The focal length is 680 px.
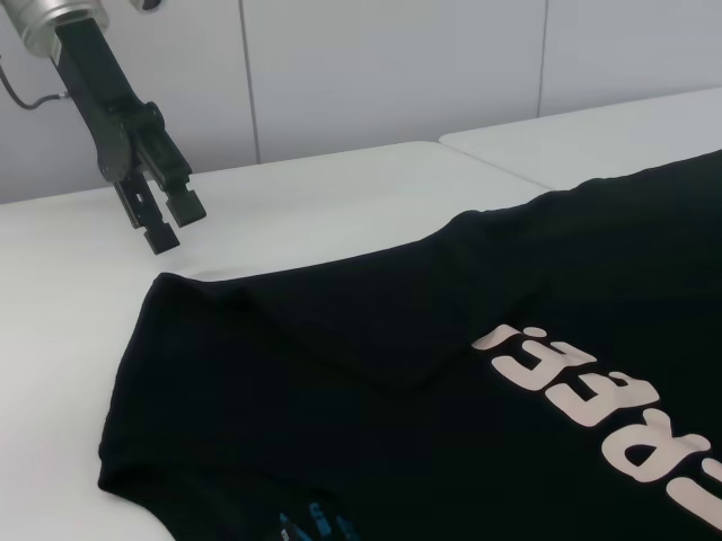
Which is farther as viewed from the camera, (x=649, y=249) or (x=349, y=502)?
(x=649, y=249)

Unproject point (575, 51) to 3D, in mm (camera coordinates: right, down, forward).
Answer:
(282, -300, 933)

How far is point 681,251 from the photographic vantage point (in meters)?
0.512

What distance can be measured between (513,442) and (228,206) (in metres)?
0.404

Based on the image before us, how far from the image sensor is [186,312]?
44.1 cm

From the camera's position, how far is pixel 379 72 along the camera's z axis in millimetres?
849

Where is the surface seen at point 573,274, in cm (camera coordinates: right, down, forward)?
(14.5, 0.2, 48.4)

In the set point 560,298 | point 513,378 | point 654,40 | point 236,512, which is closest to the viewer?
point 236,512

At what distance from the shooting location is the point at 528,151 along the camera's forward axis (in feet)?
2.545

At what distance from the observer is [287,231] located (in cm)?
58.1

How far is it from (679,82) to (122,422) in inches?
37.58

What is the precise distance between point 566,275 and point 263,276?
21.5cm

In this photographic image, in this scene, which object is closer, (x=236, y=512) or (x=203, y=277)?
(x=236, y=512)

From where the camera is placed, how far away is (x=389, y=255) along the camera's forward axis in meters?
0.512

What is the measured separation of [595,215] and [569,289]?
0.146 metres

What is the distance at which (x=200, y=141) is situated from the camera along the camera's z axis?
804 millimetres

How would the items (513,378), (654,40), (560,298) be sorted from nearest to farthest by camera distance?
(513,378) → (560,298) → (654,40)

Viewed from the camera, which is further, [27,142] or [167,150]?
[27,142]

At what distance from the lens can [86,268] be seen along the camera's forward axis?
1.726ft

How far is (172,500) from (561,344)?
22.9 centimetres

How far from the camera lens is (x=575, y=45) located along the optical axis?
930 millimetres

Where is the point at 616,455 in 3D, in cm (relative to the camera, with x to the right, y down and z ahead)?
(11.2, 8.3, 31.0)

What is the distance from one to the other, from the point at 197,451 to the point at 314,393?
68 mm
